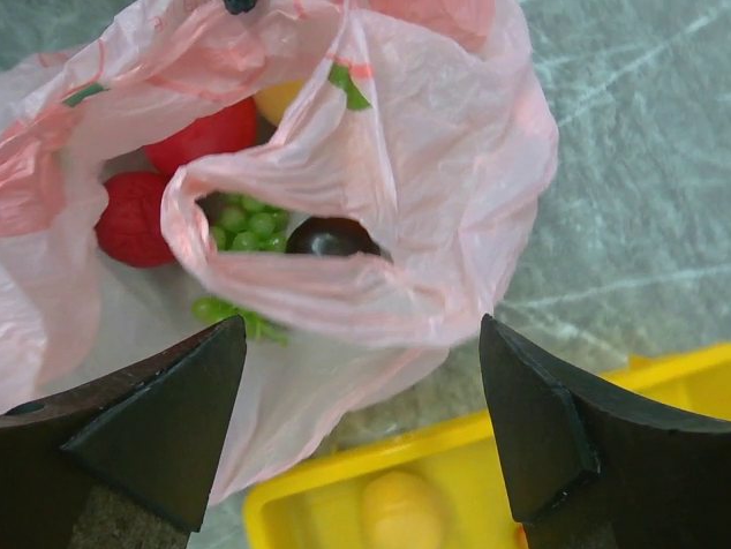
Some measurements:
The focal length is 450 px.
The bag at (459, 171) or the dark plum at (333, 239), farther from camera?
It's the dark plum.
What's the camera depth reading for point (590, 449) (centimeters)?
Its depth is about 7.1 cm.
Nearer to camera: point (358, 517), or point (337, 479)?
Looks like point (337, 479).
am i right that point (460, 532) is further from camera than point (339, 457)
yes
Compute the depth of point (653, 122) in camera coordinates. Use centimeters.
Looks like 38.1 cm.
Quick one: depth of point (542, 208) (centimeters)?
Depth: 37.3 cm.
